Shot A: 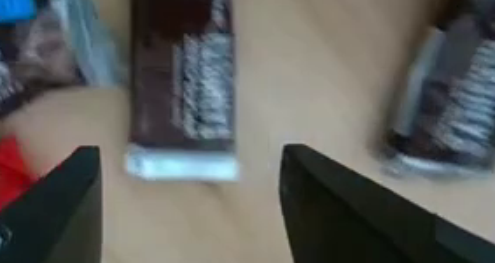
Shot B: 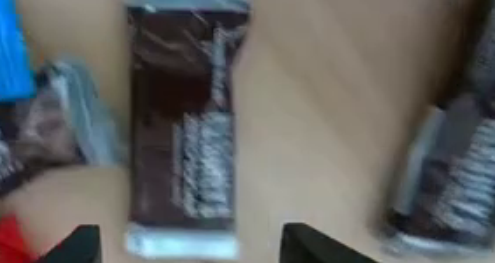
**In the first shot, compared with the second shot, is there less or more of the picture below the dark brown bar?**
more

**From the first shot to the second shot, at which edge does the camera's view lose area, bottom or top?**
bottom

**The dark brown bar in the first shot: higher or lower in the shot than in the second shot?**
higher

